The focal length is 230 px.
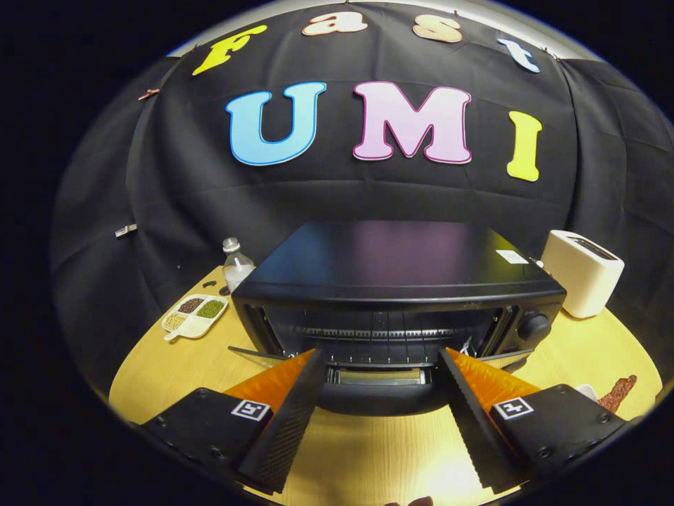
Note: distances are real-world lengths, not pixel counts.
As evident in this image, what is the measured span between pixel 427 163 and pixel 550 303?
0.562 metres

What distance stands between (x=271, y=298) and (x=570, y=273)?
1.898 ft

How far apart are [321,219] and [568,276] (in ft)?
2.274

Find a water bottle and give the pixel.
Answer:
(236,263)

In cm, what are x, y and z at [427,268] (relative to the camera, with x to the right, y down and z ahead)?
(8.8, 1.7, 21.0)

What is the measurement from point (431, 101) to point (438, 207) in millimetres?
387

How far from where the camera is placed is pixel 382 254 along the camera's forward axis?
0.244 meters

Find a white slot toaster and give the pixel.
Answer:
[581,273]

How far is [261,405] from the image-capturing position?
2.72 inches

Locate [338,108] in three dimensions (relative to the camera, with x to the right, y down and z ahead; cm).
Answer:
(-2.2, -47.1, 53.5)

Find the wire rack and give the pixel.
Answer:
(381, 334)

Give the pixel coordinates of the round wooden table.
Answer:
(156,372)

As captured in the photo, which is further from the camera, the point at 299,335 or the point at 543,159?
the point at 543,159

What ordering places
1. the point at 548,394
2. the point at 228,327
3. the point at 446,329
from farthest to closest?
1. the point at 228,327
2. the point at 446,329
3. the point at 548,394

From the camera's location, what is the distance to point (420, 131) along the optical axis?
53.9 centimetres

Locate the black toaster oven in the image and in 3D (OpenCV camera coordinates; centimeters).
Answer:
(395, 270), at (5.5, 1.9, 21.3)

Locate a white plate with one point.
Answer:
(586, 388)

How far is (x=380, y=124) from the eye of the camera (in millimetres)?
546

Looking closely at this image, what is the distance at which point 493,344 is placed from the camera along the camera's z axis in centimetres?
18.9

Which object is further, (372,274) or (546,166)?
(546,166)

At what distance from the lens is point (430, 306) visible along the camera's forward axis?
166mm

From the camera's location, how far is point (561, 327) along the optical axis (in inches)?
10.54

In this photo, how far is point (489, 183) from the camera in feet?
1.873
